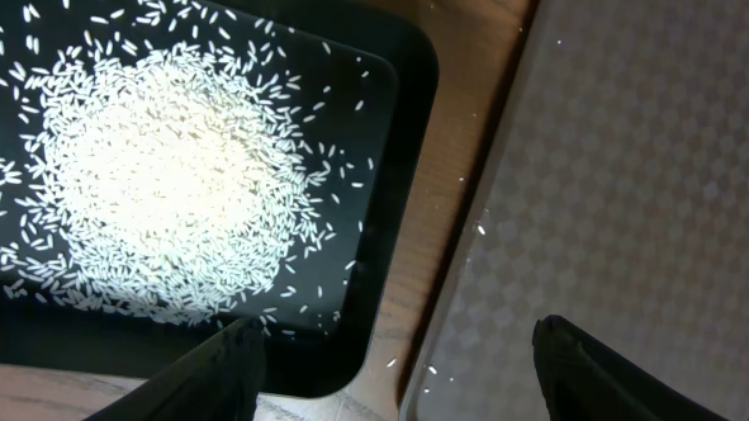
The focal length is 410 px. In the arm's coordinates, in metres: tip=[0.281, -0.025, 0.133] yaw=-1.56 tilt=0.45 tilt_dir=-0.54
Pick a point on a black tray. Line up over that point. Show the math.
Black tray: pixel (67, 339)
Going straight down, the gripper lands at: (332, 233)
Offset right in the picture ≈ -0.128 m
Offset up in the picture ≈ -0.046 m
Picture right, in the arm's axes = (cos(yaw), sin(yaw)) = (cos(-1.56), sin(-1.56)) = (0.011, -1.000)
Picture up, in the arm's axes = (-sin(yaw), cos(yaw)) = (1.000, 0.011)
Move = offset right × picture right + offset up × picture up = -0.128 × (0.011, -1.000) + (-0.046) × (1.000, 0.011) = (-0.047, 0.127) m
Target = tip + move = (0.281, -0.025) + (-0.047, 0.127) = (0.234, 0.102) m
Length of the move = √((-0.047)² + 0.127²) = 0.135 m
Lined up before moving (within 0.02 m)? 0.135 ≥ 0.02, so no
